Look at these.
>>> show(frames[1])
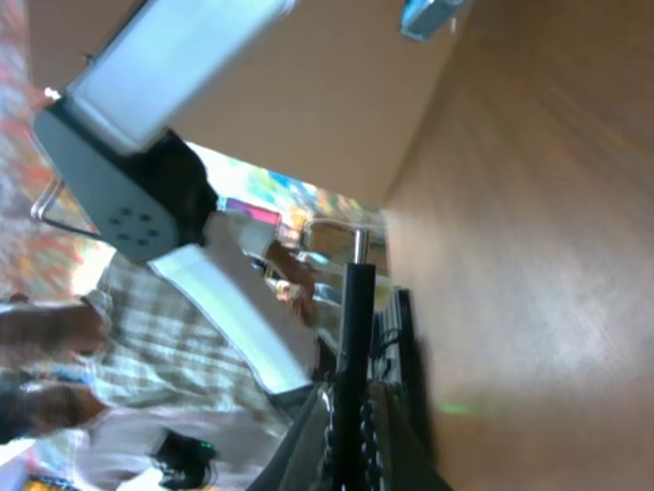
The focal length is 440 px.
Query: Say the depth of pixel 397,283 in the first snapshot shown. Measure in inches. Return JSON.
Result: {"result_in": 28.9}
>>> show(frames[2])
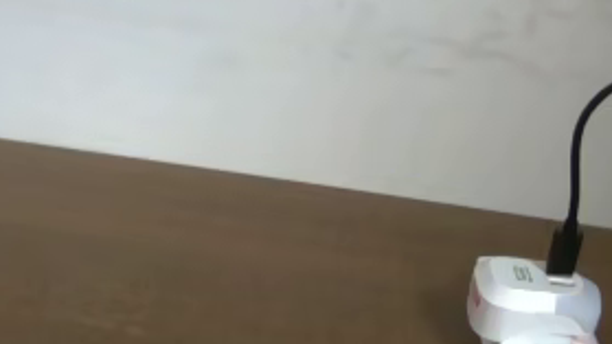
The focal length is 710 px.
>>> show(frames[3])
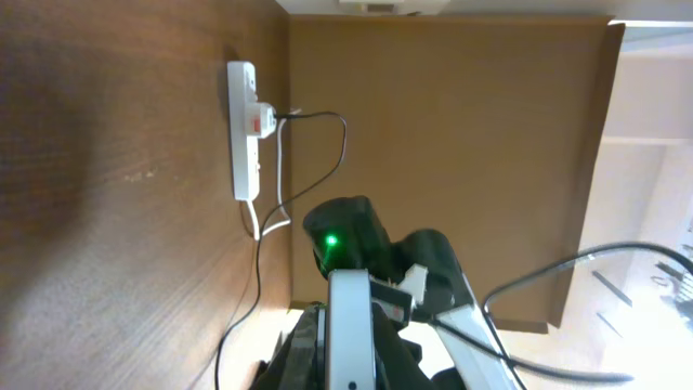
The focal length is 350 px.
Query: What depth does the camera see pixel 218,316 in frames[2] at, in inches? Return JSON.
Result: {"result_in": 16.9}
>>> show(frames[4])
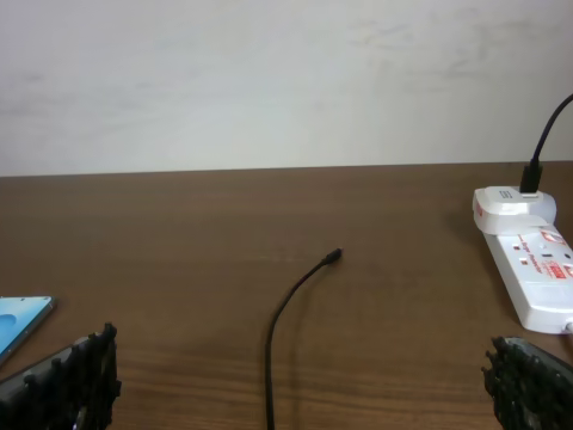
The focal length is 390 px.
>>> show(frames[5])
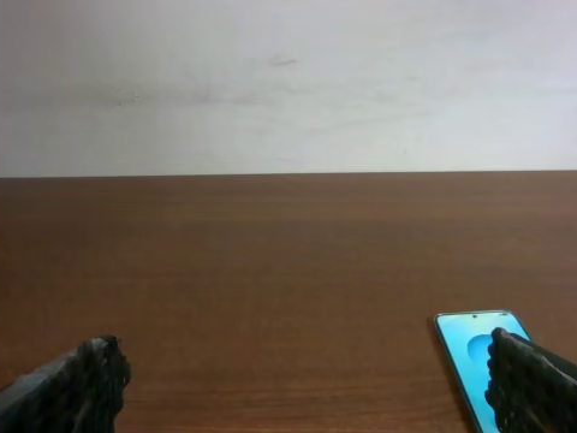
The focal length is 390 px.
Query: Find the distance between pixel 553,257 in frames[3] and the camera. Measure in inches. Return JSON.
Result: {"result_in": 38.1}
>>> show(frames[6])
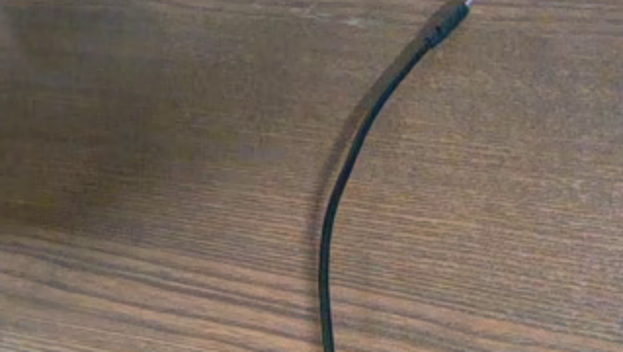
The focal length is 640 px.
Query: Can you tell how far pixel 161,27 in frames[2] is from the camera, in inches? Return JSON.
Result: {"result_in": 23.2}
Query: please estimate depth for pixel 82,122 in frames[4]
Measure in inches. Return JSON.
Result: {"result_in": 25.8}
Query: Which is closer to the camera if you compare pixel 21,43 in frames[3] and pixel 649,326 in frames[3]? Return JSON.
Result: {"result": "pixel 21,43 in frames[3]"}
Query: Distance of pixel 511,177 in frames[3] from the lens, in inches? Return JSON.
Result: {"result_in": 36.0}
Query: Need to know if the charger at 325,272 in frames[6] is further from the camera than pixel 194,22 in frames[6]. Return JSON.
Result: {"result": false}
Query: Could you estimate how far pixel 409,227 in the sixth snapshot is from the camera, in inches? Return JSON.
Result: {"result_in": 11.6}
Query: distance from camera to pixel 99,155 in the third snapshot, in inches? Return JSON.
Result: {"result_in": 10.2}
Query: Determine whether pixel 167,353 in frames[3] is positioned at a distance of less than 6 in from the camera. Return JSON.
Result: {"result": false}
